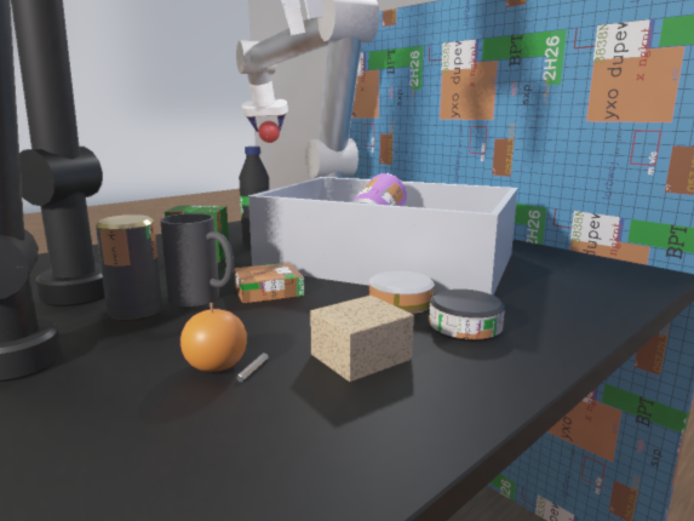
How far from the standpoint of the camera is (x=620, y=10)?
0.827 metres

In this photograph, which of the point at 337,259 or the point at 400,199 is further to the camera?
the point at 400,199

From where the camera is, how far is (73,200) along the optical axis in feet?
2.151

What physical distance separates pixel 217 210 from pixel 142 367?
0.394 m

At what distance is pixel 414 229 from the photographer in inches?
27.70

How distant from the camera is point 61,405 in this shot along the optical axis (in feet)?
1.462

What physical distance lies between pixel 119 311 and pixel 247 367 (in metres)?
0.219

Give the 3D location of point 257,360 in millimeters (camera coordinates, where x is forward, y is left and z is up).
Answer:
(512, 91, -101)

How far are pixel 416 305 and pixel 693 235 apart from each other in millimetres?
509

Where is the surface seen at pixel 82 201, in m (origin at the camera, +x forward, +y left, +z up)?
(0.671, 0.352, 0.078)

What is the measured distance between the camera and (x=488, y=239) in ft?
2.188

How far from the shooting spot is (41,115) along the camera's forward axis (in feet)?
2.014

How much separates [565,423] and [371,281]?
63.7 cm

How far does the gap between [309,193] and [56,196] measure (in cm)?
44.9

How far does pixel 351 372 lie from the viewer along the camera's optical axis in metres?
0.484

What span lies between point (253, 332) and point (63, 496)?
0.275 m

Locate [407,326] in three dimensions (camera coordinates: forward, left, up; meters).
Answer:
(0.514, -0.061, -0.067)

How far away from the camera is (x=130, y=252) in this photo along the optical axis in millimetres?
597

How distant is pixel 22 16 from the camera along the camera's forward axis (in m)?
0.580
